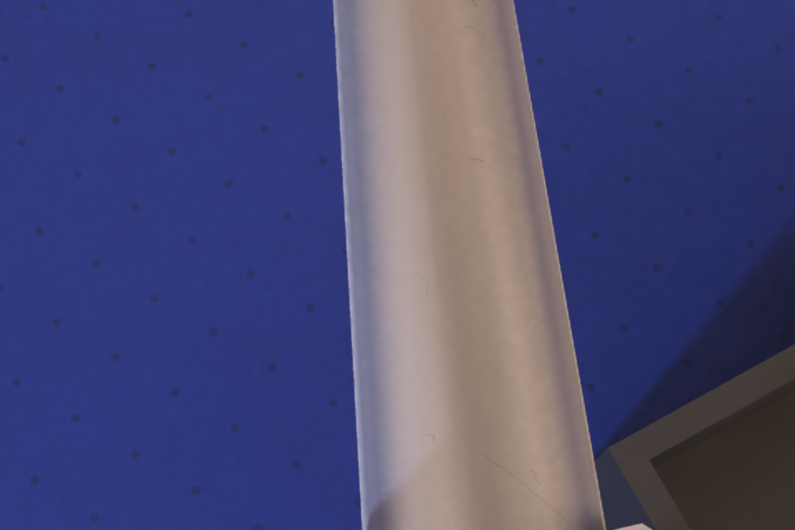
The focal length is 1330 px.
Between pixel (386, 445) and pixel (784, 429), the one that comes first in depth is pixel (386, 445).
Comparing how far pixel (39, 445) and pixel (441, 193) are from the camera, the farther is pixel (39, 445).
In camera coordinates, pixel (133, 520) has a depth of 75.6 cm.
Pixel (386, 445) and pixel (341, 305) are 54.5 cm apart.
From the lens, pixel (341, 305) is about 79.0 cm away.
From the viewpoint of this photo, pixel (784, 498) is 75.4 cm away.
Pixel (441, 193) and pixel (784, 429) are 54.8 cm apart.
